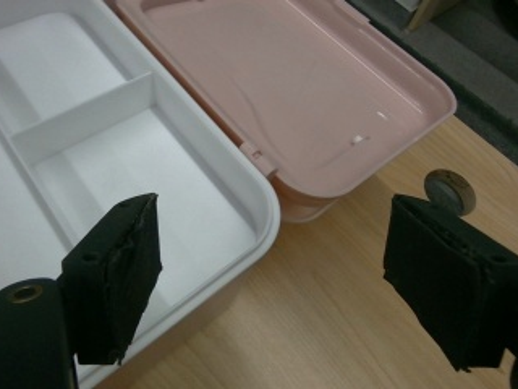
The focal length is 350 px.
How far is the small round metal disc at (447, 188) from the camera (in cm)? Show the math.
Actual size ≈ 4.8 cm
Endpoints: (427, 176), (474, 204)
Size in the image = √((474 - 427)² + (204 - 176)²) = 55 px
Distance from the camera = focal length · actual size / size in the image = 350 · 4.8 / 55 = 30.5 cm
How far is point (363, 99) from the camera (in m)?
0.245
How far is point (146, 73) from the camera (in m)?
0.187
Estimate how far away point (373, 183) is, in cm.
31.8
